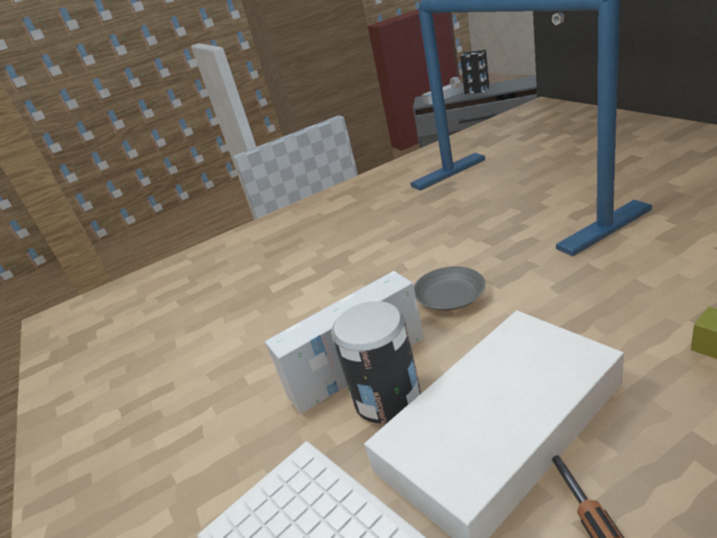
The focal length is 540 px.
the box @ (495,423) distance to camera	47.7 centimeters
the can @ (376,360) depth from viewpoint	50.8 centimeters
estimated depth of the bowl @ (449,288)	72.7 centimeters
the spot at (80,460) vs the spot at (585,74) nearer	The spot at (80,460)
range to the spot at (225,386)	66.6 centimeters
the spot at (704,332) distance from viewpoint	52.9 centimeters
